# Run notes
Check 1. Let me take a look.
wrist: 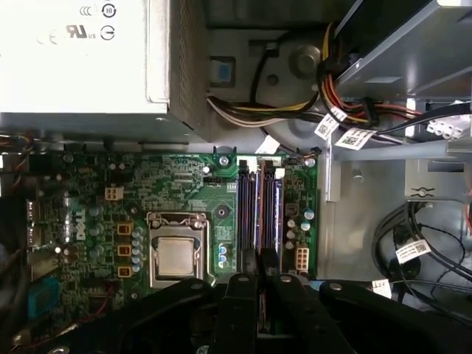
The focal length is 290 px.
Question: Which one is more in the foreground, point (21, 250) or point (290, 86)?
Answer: It's point (21, 250).

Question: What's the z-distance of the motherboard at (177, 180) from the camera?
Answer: 24.8 centimetres, roughly.

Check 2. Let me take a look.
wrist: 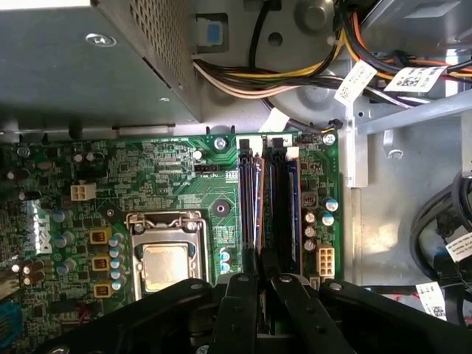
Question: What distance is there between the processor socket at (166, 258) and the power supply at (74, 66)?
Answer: The distance is about 14.1 centimetres.

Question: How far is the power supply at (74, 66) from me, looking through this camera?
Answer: About 8.2 centimetres.

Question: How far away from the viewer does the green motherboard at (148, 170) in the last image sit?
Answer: It's 19.6 centimetres away.

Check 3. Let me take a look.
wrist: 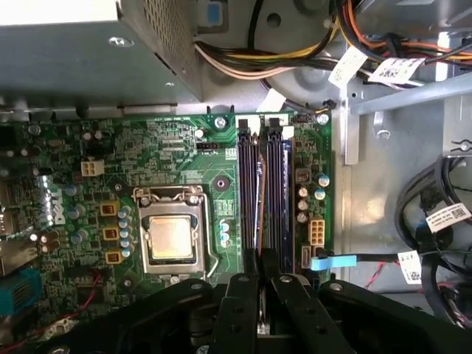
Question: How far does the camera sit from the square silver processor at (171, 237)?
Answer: About 21.3 centimetres from the camera.

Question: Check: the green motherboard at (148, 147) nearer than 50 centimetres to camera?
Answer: Yes.

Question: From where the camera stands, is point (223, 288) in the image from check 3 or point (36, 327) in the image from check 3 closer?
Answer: Point (223, 288) in the image from check 3.

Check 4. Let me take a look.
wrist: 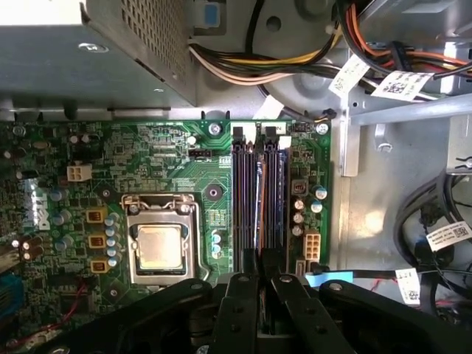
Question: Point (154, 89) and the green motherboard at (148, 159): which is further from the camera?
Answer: The green motherboard at (148, 159) is further.

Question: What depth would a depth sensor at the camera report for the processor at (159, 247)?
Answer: It's 20.4 centimetres away.

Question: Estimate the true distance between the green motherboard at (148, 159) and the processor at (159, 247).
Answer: About 6.2 centimetres apart.

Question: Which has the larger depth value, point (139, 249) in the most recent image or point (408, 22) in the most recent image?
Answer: Point (139, 249) in the most recent image lies farther out.

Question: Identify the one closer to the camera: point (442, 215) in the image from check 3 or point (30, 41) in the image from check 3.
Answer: Closer: point (30, 41) in the image from check 3

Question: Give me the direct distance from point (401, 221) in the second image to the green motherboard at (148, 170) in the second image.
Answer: I get 18.7 centimetres.

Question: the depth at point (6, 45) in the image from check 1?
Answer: About 10.1 centimetres from the camera.

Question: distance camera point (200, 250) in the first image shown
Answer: Roughly 24.6 centimetres from the viewpoint.

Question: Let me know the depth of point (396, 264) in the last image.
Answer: I'd say 22.9 centimetres.

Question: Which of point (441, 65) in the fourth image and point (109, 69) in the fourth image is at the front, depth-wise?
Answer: Point (109, 69) in the fourth image, I think.

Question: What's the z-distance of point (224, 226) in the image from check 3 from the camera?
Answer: Approximately 21.5 centimetres.

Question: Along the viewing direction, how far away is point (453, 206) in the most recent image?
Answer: That's 19.1 centimetres.

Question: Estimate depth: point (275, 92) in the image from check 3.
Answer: Close to 20.4 centimetres.

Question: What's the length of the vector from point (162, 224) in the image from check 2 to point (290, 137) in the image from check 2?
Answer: It comes to 10.3 centimetres.

